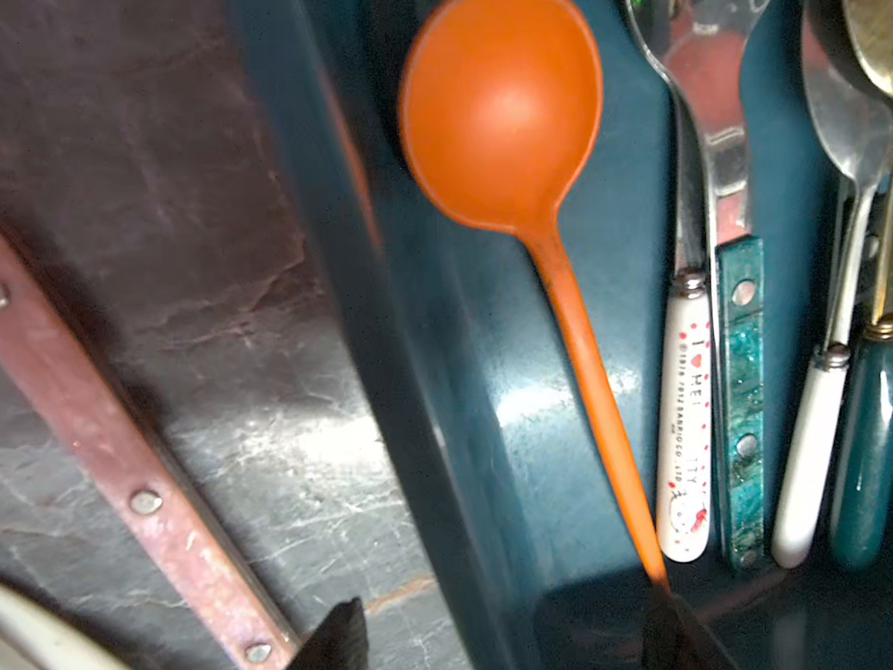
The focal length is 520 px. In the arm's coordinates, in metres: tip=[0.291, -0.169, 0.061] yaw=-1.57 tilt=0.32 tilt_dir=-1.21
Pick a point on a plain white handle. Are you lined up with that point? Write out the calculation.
Plain white handle: at (814, 433)
Spot straight below the gripper: (508, 625)
Offset right in the picture ≈ 0.104 m
Offset up in the picture ≈ 0.001 m
Picture right, in the arm's axes = (cos(yaw), sin(yaw)) = (cos(-1.57), sin(-1.57)) = (0.001, -1.000)
Picture up, in the arm's axes = (-sin(yaw), cos(yaw)) = (1.000, 0.001)
Move = offset right × picture right + offset up × picture up = 0.104 × (0.001, -1.000) + 0.001 × (1.000, 0.001) = (0.001, -0.104) m
Goal = tip + move = (0.291, -0.169) + (0.001, -0.104) = (0.292, -0.273) m
Length of the move = √(0.001² + (-0.104)²) = 0.104 m
Lined up (within 0.02 m)? 0.104 ≥ 0.02, so no
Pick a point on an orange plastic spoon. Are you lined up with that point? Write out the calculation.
Orange plastic spoon: at (501, 79)
Spot straight below the gripper: (508, 625)
Offset right in the picture ≈ 0.008 m
Offset up in the picture ≈ 0.087 m
Picture right, in the arm's axes = (cos(yaw), sin(yaw)) = (cos(-1.57), sin(-1.57)) = (0.001, -1.000)
Picture up, in the arm's axes = (-sin(yaw), cos(yaw)) = (1.000, 0.001)
Move = offset right × picture right + offset up × picture up = 0.008 × (0.001, -1.000) + 0.087 × (1.000, 0.001) = (0.087, -0.008) m
Goal = tip + move = (0.291, -0.169) + (0.087, -0.008) = (0.378, -0.177) m
Length of the move = √(0.087² + (-0.008)²) = 0.087 m
Lined up (within 0.02 m)? 0.087 ≥ 0.02, so no
